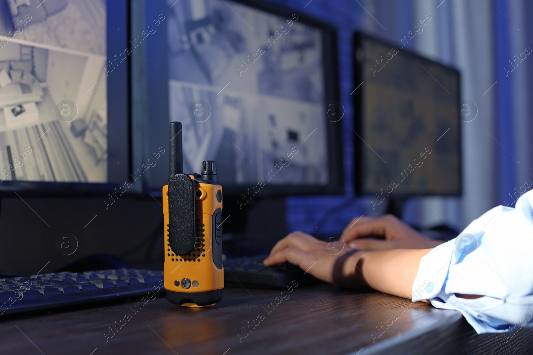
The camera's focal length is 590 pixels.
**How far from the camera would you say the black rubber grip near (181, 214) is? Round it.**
The black rubber grip near (181, 214) sits about 21 inches away.

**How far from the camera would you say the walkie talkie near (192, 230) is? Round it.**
The walkie talkie near (192, 230) sits about 21 inches away.

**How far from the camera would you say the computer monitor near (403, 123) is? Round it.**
The computer monitor near (403, 123) sits about 49 inches away.

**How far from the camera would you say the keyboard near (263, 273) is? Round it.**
The keyboard near (263, 273) sits about 25 inches away.

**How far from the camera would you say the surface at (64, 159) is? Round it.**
The surface at (64, 159) sits about 28 inches away.

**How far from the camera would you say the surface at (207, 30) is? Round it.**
The surface at (207, 30) sits about 35 inches away.

